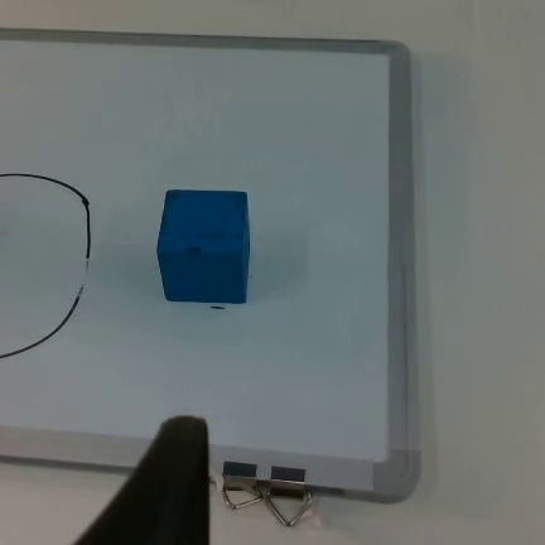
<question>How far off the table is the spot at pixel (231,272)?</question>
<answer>3.7 centimeters.</answer>
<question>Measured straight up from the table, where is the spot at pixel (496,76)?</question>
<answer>0.0 centimeters.</answer>
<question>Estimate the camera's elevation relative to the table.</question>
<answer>37.1 centimeters.</answer>
